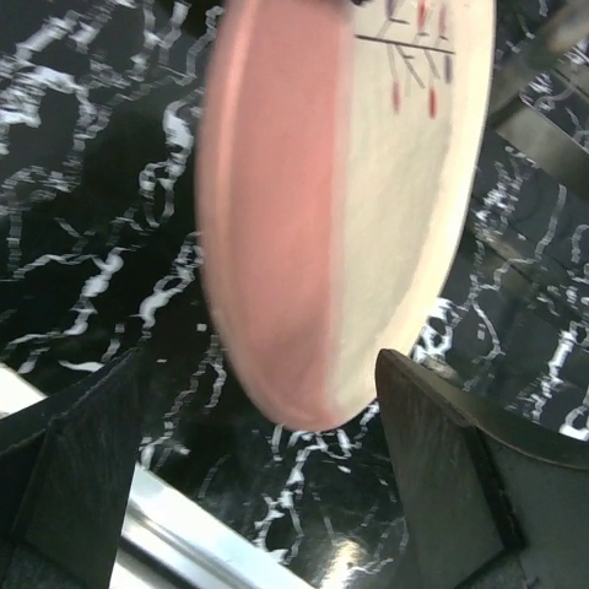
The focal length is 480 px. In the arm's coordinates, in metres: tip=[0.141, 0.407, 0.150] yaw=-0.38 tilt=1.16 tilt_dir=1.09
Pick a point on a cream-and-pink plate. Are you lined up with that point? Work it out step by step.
Cream-and-pink plate: at (342, 128)
Spot straight below the gripper: (261, 362)
Error right in the image ≈ 0.022 m
Error up in the image ≈ 0.072 m
Image right, in the arm's axes = (cos(yaw), sin(yaw)) = (cos(-0.38), sin(-0.38)) = (0.929, -0.371)
Image up, in the arm's axes = (-sin(yaw), cos(yaw)) = (0.371, 0.929)
Move = error right · image right + error up · image up = 0.022 · (0.929, -0.371) + 0.072 · (0.371, 0.929) = (0.047, 0.059) m
Goal = tip + move = (0.141, 0.407) + (0.047, 0.059) = (0.188, 0.466) m
Distance to move = √(0.047² + 0.059²) = 0.075 m
Lined up (within 0.02 m)? 0.075 ≥ 0.02, so no
